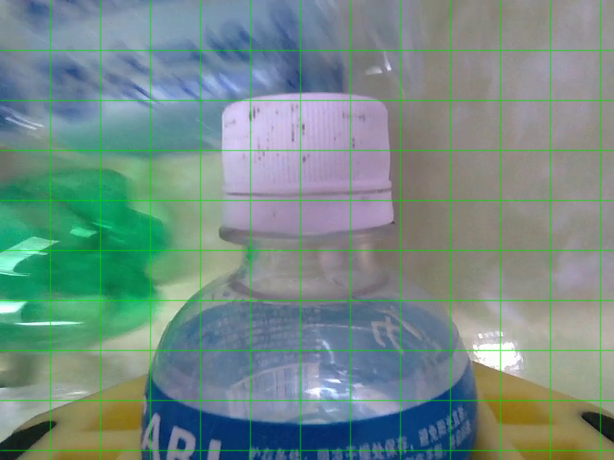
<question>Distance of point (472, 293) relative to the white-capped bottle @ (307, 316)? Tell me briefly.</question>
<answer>Somewhere around 9.8 cm.</answer>
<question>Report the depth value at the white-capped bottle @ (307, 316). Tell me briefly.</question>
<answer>I'd estimate 5.5 cm.</answer>
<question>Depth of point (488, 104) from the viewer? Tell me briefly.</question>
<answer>Looks like 12.5 cm.</answer>
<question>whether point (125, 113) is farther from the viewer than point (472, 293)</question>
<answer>No</answer>
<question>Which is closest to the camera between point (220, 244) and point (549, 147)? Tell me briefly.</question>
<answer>Point (549, 147) is the nearer one.</answer>
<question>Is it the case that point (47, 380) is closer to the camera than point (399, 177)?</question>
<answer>No</answer>
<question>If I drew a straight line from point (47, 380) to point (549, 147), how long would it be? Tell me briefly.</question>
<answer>It's about 23.4 cm.</answer>
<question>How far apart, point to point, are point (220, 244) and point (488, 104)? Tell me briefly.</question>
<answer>Approximately 11.1 cm.</answer>
